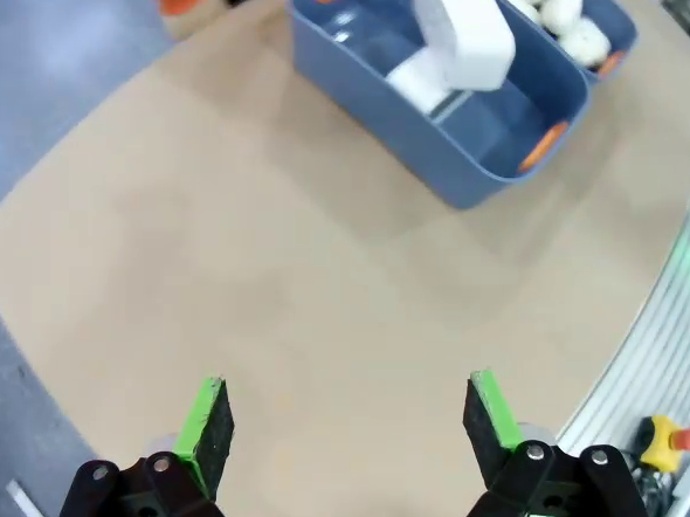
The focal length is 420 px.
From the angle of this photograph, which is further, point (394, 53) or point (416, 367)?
point (394, 53)

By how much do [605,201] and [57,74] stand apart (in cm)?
184.2

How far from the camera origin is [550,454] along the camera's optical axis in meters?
0.092

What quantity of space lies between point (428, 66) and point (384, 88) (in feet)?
0.184

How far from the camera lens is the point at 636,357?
0.573 meters

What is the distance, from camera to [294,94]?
422 millimetres

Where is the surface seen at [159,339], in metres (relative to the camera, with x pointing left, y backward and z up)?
(0.169, -0.357, -0.073)

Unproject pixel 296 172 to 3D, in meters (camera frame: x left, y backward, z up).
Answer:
(0.047, -0.405, 0.084)

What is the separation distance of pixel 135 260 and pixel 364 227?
0.221 m

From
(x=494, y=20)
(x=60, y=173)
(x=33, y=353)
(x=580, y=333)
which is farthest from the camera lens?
(x=580, y=333)

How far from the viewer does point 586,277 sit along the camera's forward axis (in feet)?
1.401

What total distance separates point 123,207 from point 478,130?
1.239 ft

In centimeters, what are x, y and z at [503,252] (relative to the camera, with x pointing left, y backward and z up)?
(-16.4, -41.8, 0.7)

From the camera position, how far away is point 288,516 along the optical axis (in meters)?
0.339

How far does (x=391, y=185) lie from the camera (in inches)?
16.34

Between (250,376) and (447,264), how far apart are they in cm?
21.3

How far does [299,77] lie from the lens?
42.7 centimetres

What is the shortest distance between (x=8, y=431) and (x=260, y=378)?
50.86 inches

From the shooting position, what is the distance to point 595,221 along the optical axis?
0.444 meters

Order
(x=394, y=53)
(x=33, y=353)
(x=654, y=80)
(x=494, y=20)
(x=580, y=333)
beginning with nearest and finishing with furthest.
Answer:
1. (x=494, y=20)
2. (x=33, y=353)
3. (x=580, y=333)
4. (x=394, y=53)
5. (x=654, y=80)

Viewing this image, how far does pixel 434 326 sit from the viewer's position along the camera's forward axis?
1.287 ft

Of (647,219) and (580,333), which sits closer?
(580,333)
